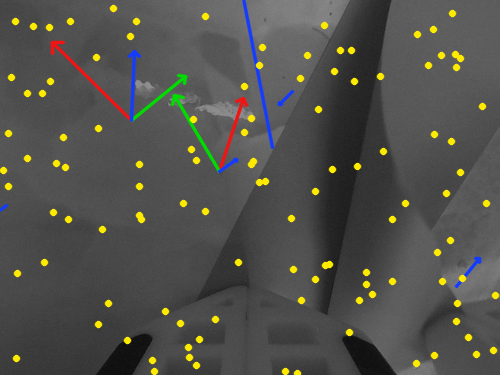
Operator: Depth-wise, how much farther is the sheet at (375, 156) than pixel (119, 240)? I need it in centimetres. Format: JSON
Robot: {"estimate_cm": 2.4}
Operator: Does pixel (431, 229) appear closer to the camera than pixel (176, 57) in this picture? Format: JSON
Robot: {"estimate": false}
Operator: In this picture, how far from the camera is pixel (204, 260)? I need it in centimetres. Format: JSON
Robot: {"estimate_cm": 8.2}
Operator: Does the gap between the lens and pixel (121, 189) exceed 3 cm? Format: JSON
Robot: {"estimate": true}
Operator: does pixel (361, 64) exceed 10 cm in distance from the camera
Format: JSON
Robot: {"estimate": false}
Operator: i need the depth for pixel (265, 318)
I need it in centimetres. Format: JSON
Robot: {"estimate_cm": 7.1}
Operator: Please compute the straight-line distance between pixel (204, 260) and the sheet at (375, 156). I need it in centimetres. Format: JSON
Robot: {"estimate_cm": 5.8}
